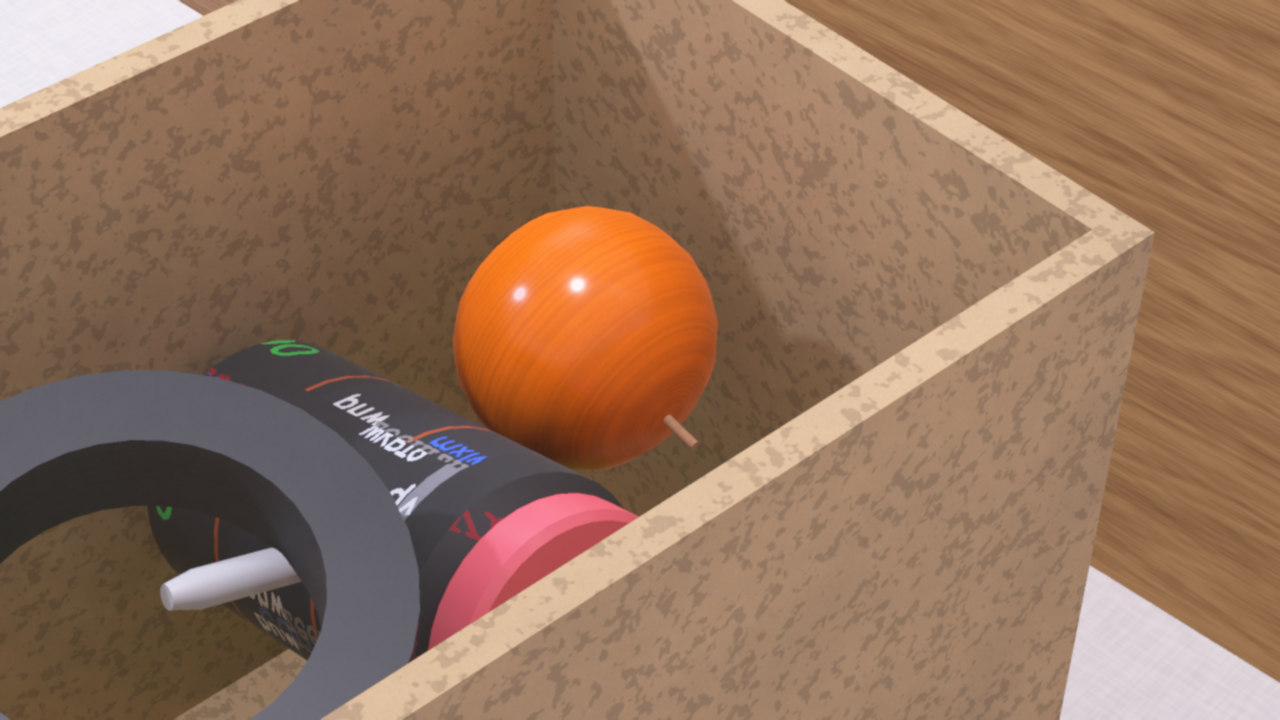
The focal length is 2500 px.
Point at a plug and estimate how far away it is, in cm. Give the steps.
Pixel: (228, 580)
Edge pixels: (161, 598), (288, 563)
Span in the image = √((288 - 161)² + (598 - 563)²) = 132 px
Real span ≈ 2.9 cm
Depth = focal length · real span / span in the image = 2500 · 2.9 / 132 = 54.9 cm
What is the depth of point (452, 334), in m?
0.708
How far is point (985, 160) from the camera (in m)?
0.556
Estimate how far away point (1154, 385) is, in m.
1.132
